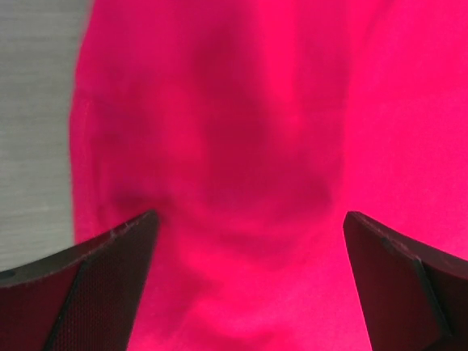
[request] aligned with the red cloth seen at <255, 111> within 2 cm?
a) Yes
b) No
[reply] b
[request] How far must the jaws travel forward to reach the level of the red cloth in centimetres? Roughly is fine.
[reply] 3 cm.
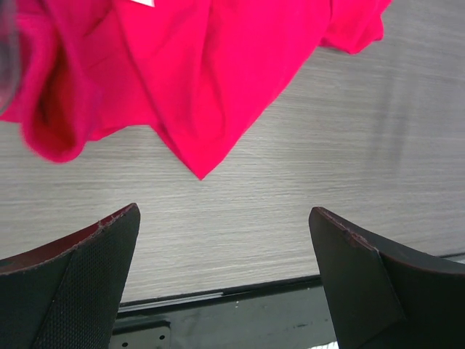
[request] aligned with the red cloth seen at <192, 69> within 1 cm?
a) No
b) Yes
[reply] a
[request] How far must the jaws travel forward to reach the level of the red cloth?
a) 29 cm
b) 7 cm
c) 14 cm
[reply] c
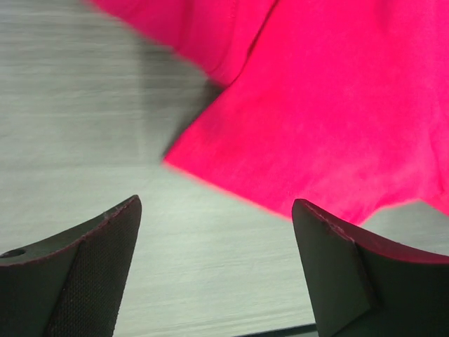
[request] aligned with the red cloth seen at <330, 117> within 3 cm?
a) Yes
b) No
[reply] b
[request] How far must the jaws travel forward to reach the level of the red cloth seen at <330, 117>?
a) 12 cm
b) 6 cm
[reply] b
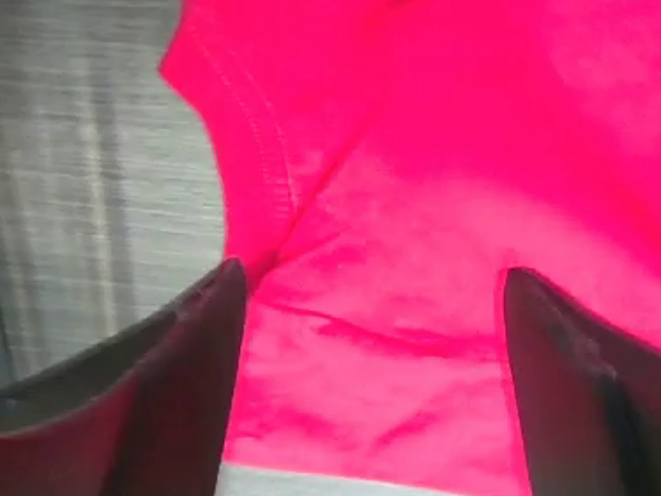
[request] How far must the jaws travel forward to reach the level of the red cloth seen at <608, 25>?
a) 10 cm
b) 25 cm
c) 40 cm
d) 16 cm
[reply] a
